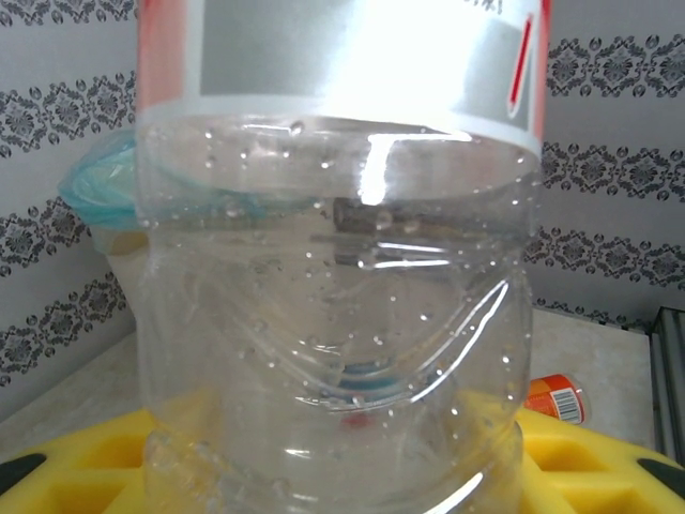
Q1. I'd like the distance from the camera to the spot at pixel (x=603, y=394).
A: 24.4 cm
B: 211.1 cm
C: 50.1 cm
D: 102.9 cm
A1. C

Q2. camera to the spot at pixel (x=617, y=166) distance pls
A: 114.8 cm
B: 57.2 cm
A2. B

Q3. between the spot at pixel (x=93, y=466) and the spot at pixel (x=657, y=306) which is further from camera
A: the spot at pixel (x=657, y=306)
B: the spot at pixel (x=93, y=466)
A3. A

